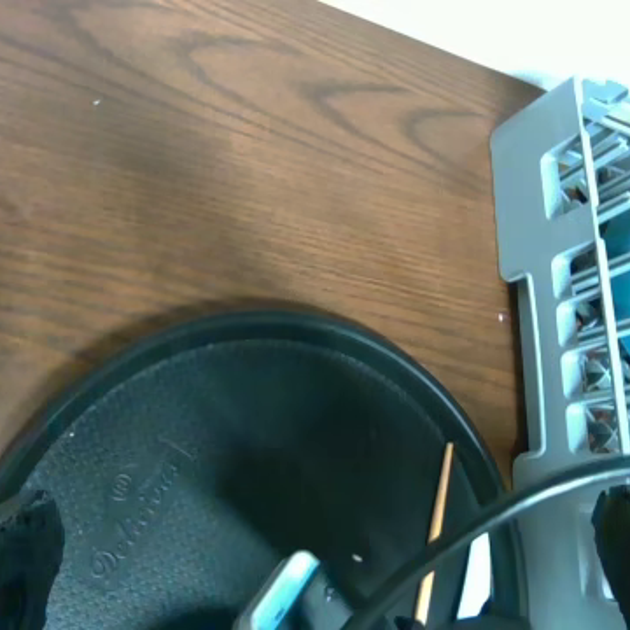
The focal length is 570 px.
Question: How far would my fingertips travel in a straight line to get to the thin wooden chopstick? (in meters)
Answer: The distance separating the thin wooden chopstick from the fingertips is 0.350 m.

